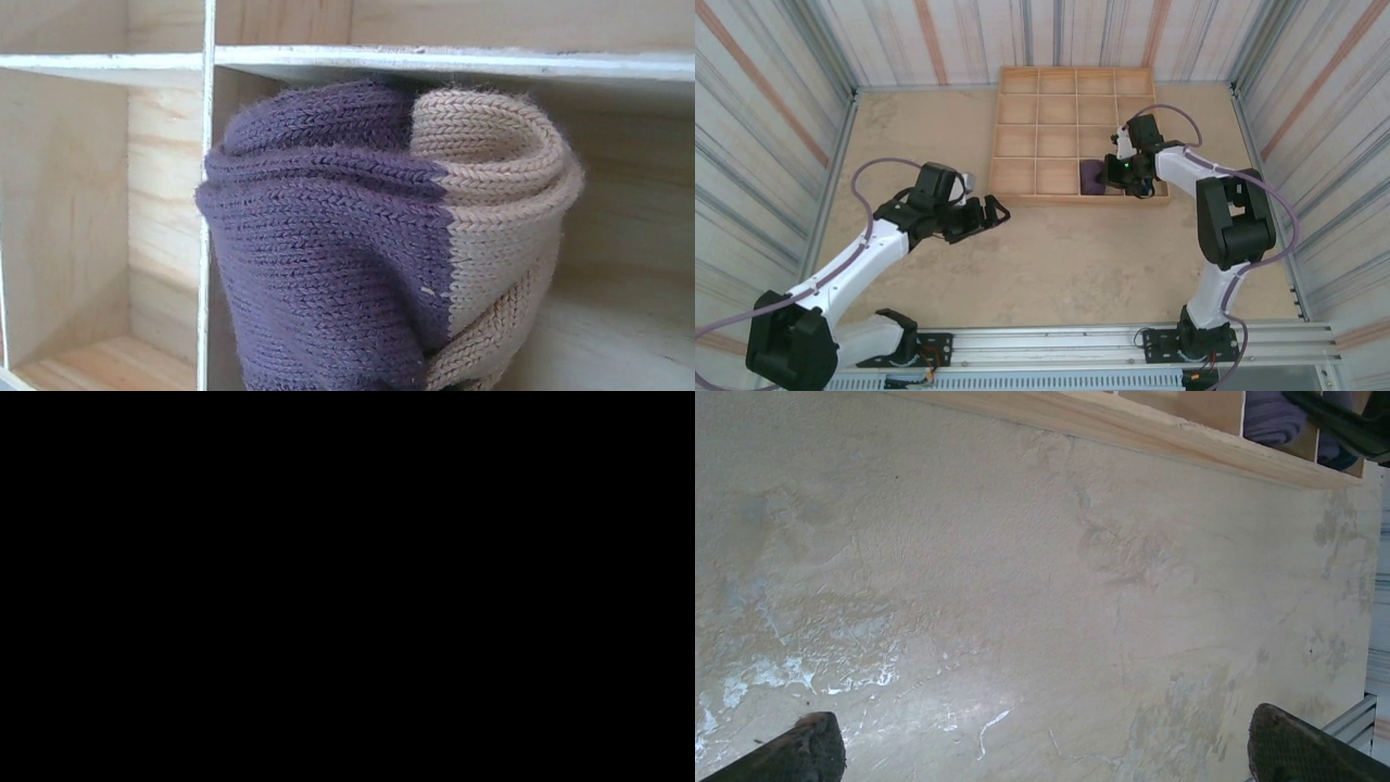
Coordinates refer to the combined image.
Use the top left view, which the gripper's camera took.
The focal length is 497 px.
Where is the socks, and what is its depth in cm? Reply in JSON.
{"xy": [329, 255], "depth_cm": 7.4}
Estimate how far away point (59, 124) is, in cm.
17.6
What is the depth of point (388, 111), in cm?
7.9
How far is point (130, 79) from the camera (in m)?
0.165
